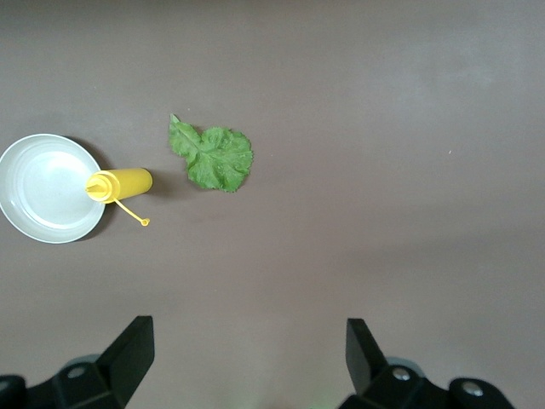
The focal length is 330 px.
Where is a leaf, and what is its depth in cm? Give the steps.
Pixel: (218, 155)
Endpoints: (171, 146), (249, 167)
Span in pixels = √((249 - 171)² + (167 - 146)²) = 81 px
Actual span ≈ 14.6 cm
Depth = focal length · actual span / span in pixels = 330 · 14.6 / 81 = 59.5 cm
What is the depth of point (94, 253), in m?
0.631
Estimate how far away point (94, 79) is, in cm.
57.9
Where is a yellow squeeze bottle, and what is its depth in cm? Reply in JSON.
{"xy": [106, 187], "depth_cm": 45.9}
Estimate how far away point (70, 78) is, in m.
0.579
